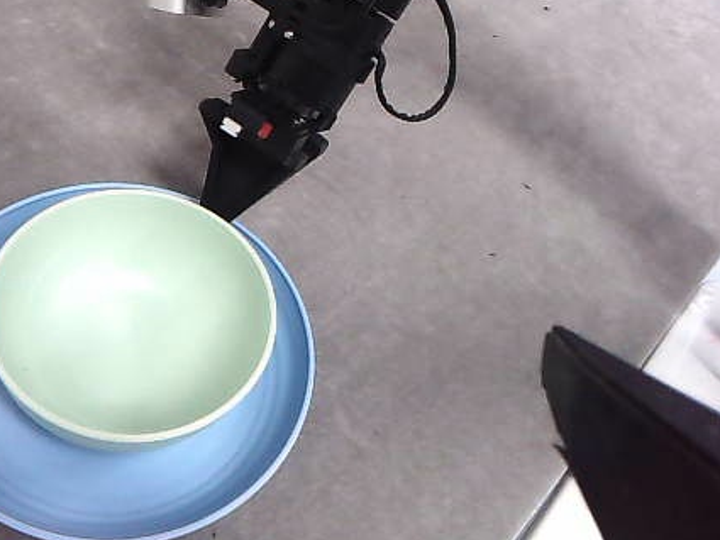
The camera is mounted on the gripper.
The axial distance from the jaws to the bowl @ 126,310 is twenty-four centimetres.
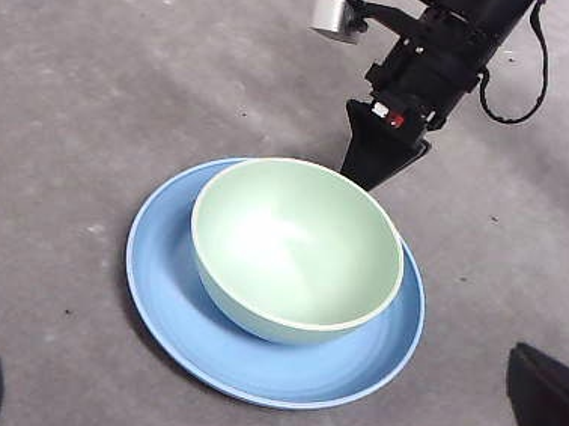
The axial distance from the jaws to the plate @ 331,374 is twenty-five centimetres.
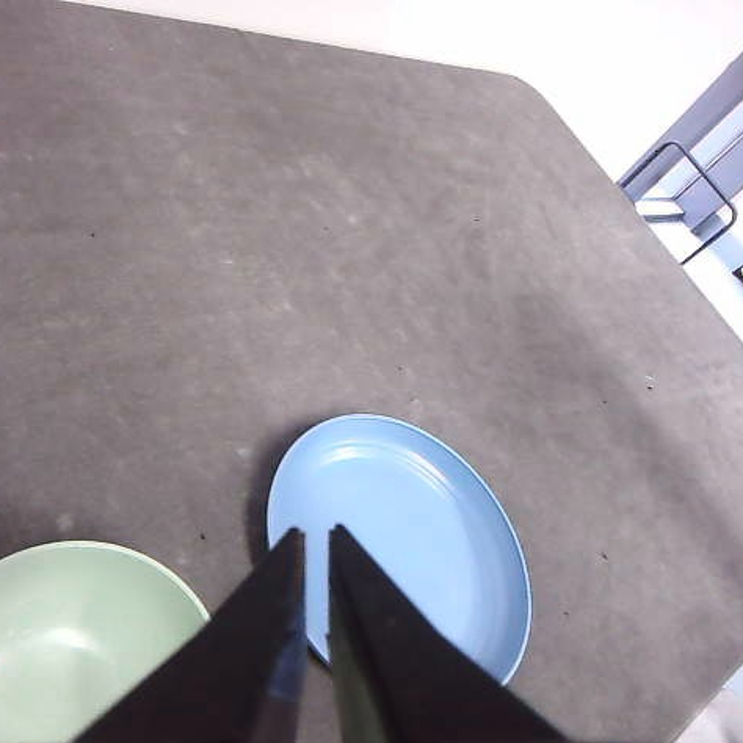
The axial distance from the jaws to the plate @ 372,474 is thirty-five centimetres.
